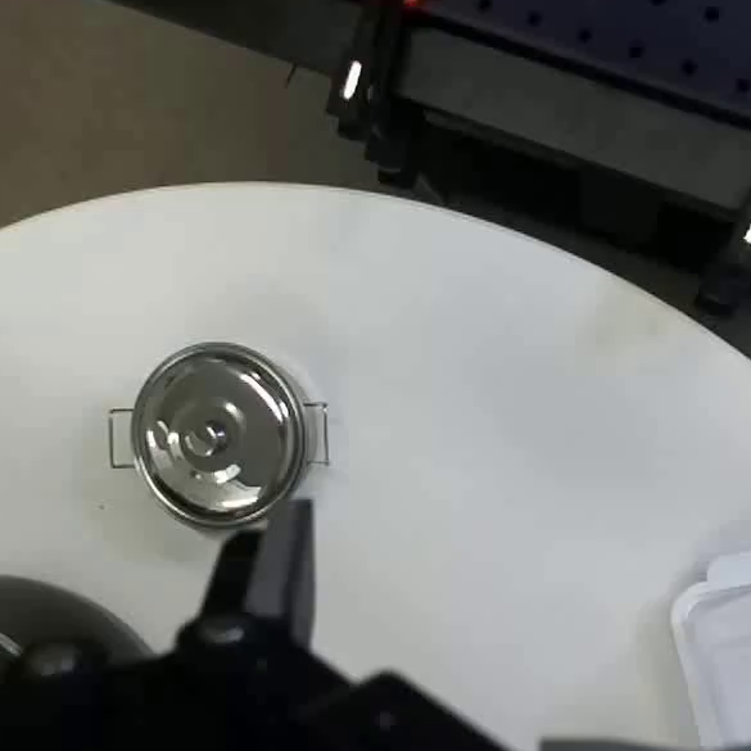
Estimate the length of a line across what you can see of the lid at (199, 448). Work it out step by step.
True span ≈ 9.8 cm
Edge pixels: (150, 489), (286, 379)
Apparent span = √((286 − 150)² + (489 − 379)²) = 175 px
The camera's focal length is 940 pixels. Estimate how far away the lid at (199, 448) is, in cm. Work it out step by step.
Distance from the camera = focal length × true span ÷ apparent span = 940 × 9.8 ÷ 175 = 52.6 cm
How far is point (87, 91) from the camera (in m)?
1.373
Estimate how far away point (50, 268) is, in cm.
56.2
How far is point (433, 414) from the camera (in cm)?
51.1
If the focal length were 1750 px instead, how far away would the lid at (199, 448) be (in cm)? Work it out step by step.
Distance from the camera = focal length × true span ÷ apparent span = 1750 × 9.8 ÷ 175 = 98.0 cm
